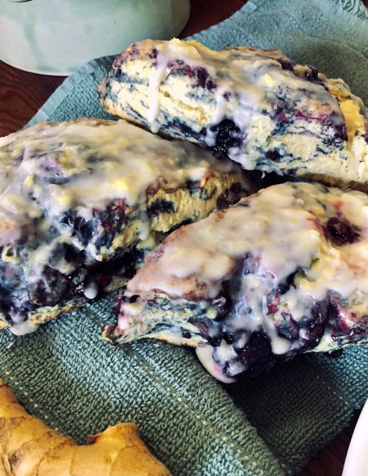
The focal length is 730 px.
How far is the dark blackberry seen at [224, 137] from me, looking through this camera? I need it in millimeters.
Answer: 274 mm.
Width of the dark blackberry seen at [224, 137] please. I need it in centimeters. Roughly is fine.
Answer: 1 cm.
